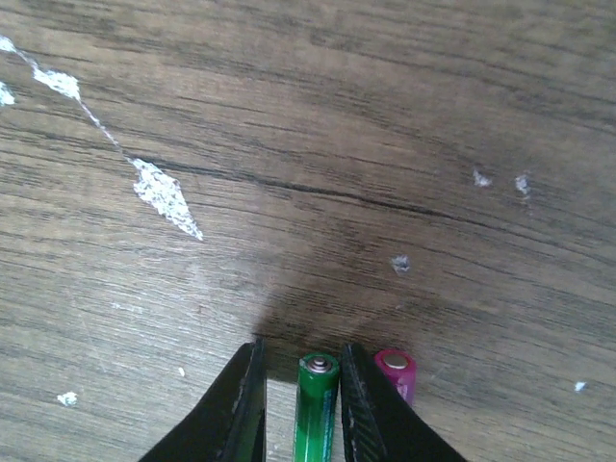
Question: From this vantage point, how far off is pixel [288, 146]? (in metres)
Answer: 0.085

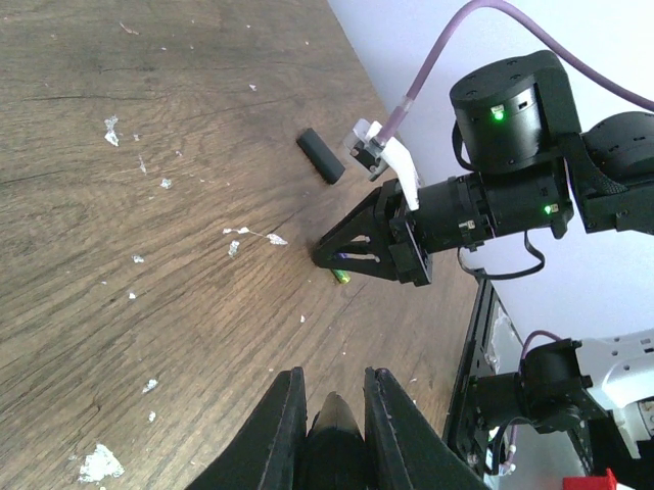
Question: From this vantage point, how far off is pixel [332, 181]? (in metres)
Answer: 0.443

